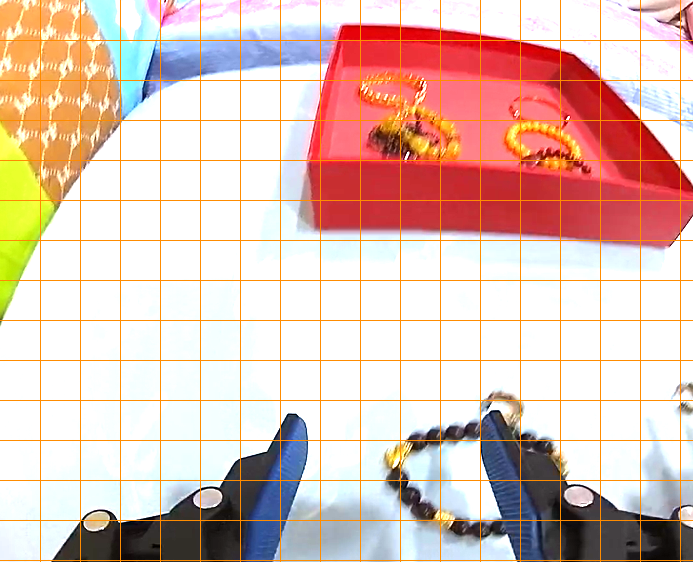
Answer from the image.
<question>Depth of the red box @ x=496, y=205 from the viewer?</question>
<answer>7.8in.</answer>
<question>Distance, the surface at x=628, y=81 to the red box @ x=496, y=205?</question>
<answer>15.5in.</answer>
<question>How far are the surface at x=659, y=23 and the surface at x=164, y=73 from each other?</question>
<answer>51.4in.</answer>
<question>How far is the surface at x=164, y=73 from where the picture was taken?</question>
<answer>16.5in.</answer>
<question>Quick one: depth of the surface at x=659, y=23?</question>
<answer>29.3in.</answer>
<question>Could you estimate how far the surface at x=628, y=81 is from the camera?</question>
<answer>14.7in.</answer>
